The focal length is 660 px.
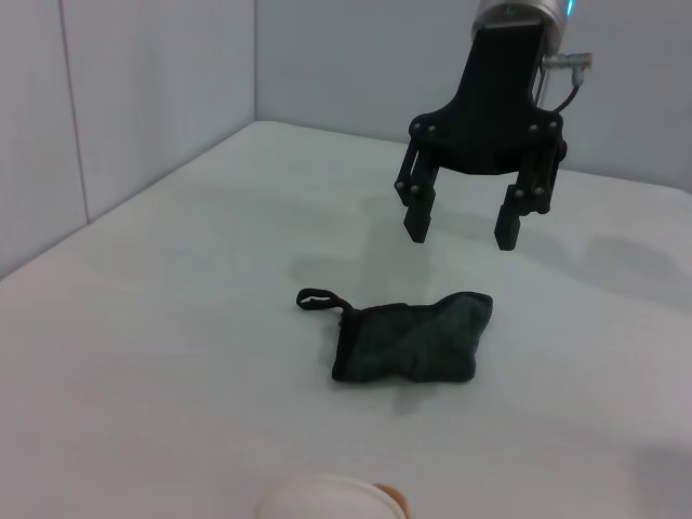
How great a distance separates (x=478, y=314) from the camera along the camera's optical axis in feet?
1.737

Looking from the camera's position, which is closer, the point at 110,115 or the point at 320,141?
the point at 110,115

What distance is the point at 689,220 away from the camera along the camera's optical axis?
75.4 centimetres

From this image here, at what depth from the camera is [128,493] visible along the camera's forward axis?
369 mm

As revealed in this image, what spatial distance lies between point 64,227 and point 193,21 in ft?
0.942

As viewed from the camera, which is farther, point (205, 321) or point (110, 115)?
point (110, 115)

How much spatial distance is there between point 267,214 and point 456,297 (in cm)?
24.6

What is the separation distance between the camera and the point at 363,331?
1.642 feet

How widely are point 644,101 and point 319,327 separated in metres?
0.532

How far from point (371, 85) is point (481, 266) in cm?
37.0

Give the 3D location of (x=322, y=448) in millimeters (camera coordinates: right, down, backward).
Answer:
(-10, 115, -409)

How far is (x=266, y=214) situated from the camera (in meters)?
0.689

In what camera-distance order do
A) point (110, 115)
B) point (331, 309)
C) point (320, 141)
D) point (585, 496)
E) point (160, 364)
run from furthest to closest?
1. point (320, 141)
2. point (110, 115)
3. point (331, 309)
4. point (160, 364)
5. point (585, 496)

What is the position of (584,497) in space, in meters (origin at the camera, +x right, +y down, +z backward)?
(0.144, 0.138, -0.390)

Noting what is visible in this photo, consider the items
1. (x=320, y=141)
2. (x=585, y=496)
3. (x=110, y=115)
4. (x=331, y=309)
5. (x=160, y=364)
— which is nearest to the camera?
(x=585, y=496)

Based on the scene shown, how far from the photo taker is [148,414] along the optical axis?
1.389ft

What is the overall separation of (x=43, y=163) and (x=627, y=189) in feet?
2.163

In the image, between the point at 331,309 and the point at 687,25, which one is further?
the point at 687,25

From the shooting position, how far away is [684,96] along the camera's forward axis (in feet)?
2.563

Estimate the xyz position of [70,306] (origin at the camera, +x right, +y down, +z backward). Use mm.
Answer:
(-210, 35, -520)

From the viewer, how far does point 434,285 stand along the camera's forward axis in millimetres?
589

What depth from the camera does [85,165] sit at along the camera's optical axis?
621mm

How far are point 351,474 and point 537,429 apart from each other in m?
0.132
